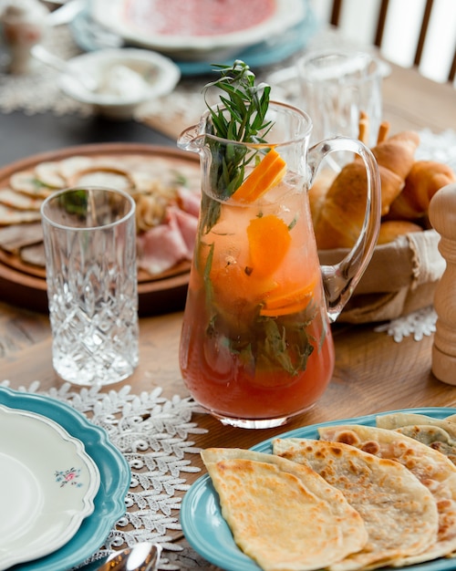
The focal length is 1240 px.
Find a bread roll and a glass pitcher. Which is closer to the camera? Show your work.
Bread roll: at (355, 188), depth: about 105.1 cm
Glass pitcher: at (265, 275), depth: about 89.1 cm
Depths: 89.1 < 105.1
Answer: glass pitcher
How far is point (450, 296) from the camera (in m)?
1.00
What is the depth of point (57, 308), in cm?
102.4
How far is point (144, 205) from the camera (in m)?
1.20
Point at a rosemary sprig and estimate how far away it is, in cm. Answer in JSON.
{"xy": [234, 129], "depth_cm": 89.0}
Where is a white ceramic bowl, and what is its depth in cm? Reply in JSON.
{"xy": [119, 79], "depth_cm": 147.3}
